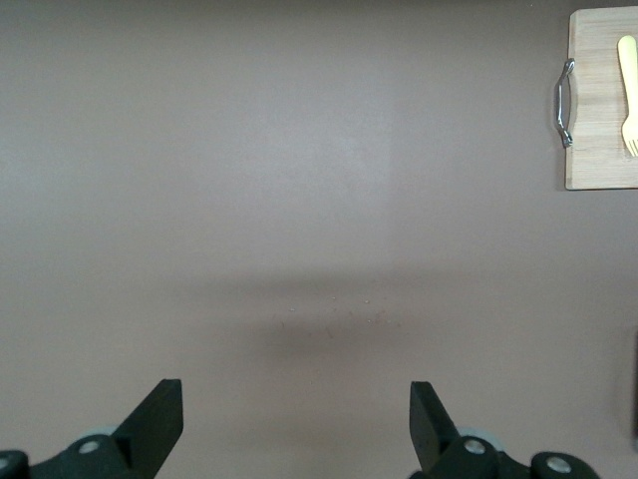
Range to the spot at [211, 321]? (in centimetres) Return JSON.
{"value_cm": 58.0}
The spot at [417, 139] and the spot at [211, 321]: distance? (in centimetres) Return JSON.
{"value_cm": 40.2}
how far is it the spot at [575, 316] to the spot at [604, 50]
(in centimetres) Return JSON.
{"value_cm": 37.6}
The spot at [369, 42] to the spot at [619, 24], how far? (in centimetres) Return JSON.
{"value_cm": 33.7}
How much distance separates the camera from the spot at [392, 266]? (in centimetres) Return JSON.
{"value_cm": 56.7}
